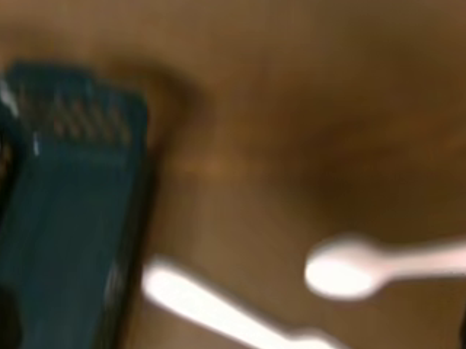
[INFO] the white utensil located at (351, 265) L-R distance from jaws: right 7.4 cm
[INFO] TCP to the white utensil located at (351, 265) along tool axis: 17.7 cm
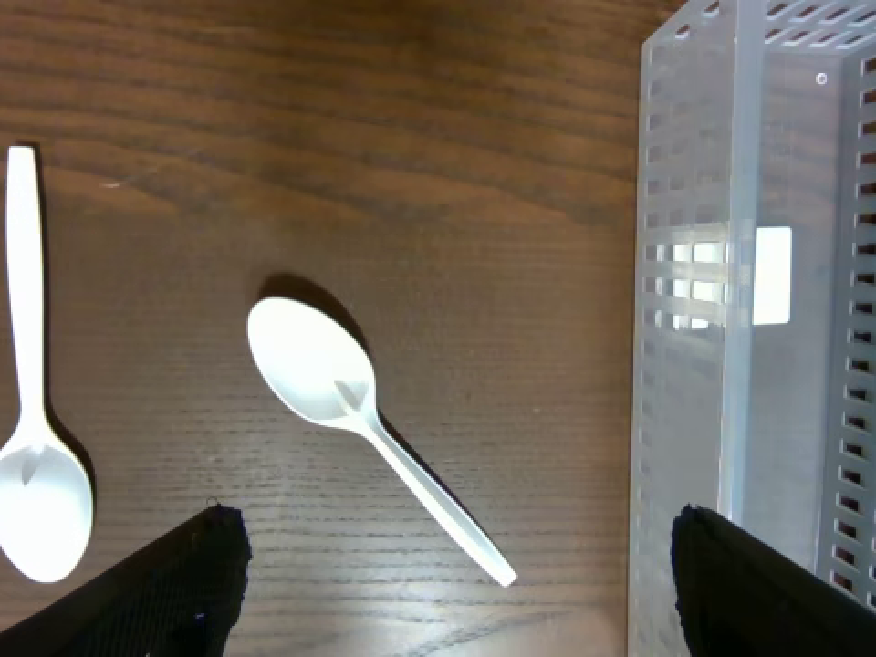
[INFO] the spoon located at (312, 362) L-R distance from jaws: left 5.6 cm
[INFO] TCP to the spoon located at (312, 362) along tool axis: 13.8 cm
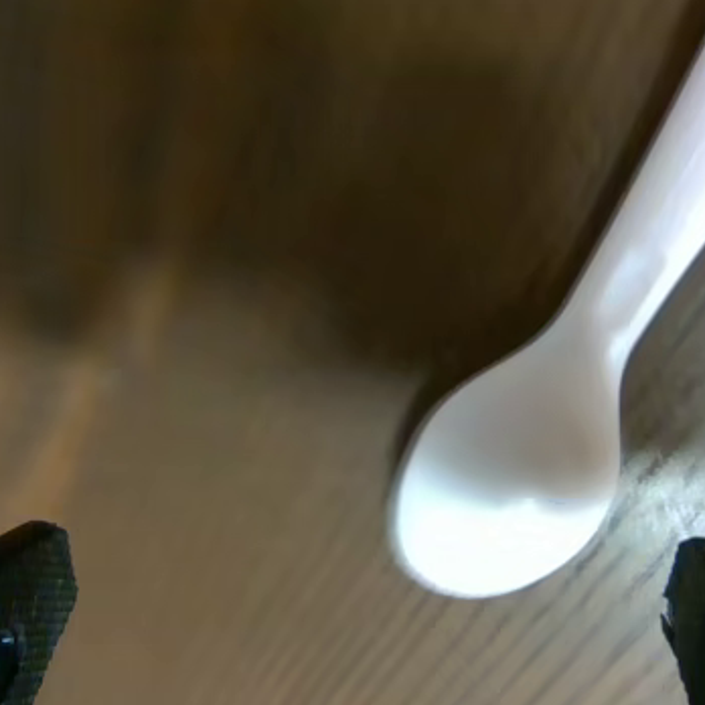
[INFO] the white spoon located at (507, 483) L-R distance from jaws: right 2.4 cm
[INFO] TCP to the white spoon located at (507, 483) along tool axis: 2.0 cm
